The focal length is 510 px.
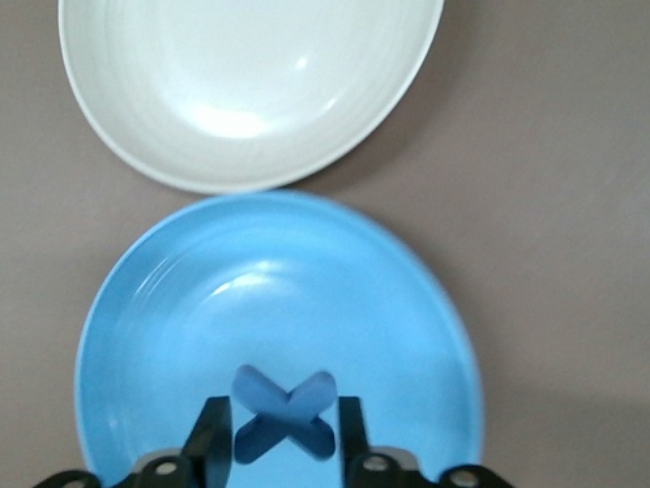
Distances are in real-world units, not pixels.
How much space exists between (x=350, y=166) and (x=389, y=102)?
0.039 metres

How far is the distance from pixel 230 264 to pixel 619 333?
0.183 metres

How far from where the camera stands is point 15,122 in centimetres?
29.9

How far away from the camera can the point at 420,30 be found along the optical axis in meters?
0.229

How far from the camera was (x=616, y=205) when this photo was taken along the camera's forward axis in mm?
227

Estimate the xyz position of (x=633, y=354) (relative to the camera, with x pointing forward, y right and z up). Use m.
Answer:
(0.224, 0.136, -0.049)

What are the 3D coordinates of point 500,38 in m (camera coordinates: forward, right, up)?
(0.239, 0.084, 0.098)

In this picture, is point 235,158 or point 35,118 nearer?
point 235,158

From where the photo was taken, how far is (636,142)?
22.5 cm

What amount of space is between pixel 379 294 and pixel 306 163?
72 mm

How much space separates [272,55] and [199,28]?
0.152 ft

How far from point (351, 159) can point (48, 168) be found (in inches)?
7.09

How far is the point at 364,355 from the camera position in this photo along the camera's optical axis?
23.9 centimetres

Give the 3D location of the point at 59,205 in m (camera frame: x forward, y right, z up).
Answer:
(0.290, -0.155, 0.022)

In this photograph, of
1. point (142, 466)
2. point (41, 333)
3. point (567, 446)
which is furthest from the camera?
point (41, 333)

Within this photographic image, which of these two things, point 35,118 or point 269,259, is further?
point 35,118

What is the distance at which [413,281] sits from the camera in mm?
223

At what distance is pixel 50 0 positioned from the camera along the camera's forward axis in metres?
0.295

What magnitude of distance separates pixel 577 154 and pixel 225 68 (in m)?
0.180

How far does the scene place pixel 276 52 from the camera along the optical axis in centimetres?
25.9

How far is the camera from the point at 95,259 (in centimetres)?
28.4

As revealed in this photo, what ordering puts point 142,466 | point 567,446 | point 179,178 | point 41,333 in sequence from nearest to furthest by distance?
point 142,466
point 567,446
point 179,178
point 41,333

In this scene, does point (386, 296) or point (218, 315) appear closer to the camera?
point (386, 296)
